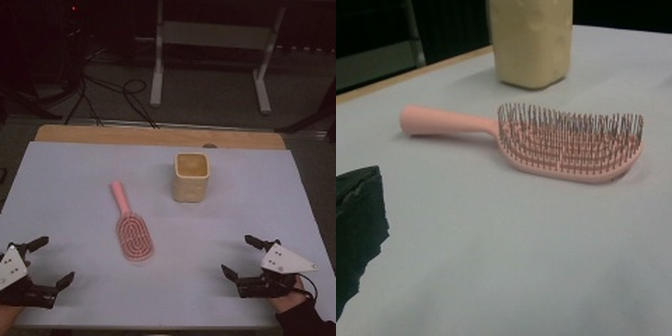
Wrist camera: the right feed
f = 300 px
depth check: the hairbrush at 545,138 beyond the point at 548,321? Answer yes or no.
yes
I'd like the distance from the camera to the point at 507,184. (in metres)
0.243 m
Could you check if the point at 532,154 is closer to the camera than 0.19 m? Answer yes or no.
no
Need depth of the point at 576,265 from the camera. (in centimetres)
17.6 cm
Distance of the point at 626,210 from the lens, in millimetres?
210 mm
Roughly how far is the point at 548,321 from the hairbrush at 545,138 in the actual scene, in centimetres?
16.1 cm
